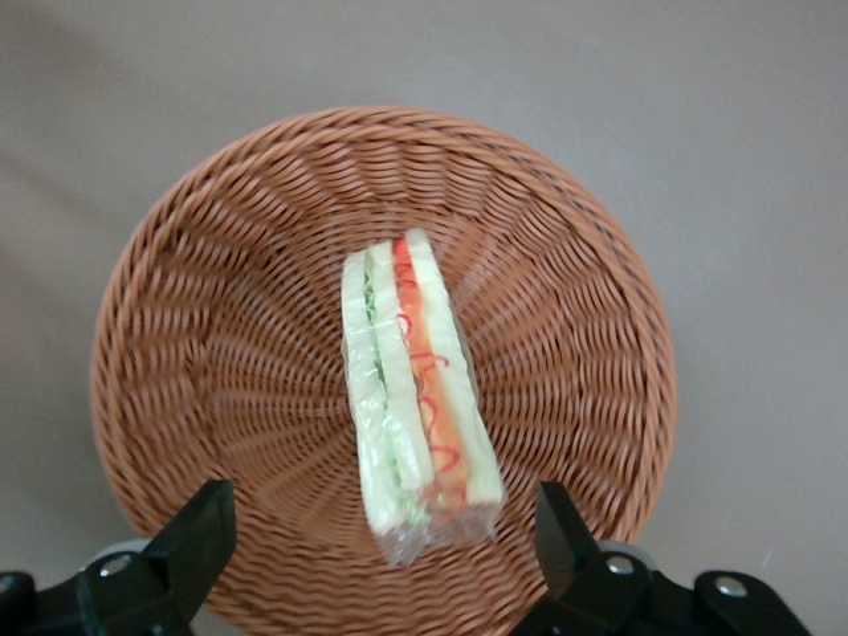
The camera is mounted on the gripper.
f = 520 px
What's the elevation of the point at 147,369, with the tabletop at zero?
1.4 in.
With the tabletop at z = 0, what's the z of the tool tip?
5.7 in.
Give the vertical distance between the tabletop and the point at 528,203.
1.6 in.
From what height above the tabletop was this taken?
11.6 in.
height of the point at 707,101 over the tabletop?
0.0 in.
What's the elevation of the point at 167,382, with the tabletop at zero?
1.1 in.
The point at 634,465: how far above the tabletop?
1.9 in.
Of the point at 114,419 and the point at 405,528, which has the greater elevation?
The point at 405,528.
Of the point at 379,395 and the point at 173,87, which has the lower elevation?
The point at 173,87.
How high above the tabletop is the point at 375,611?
1.5 in.
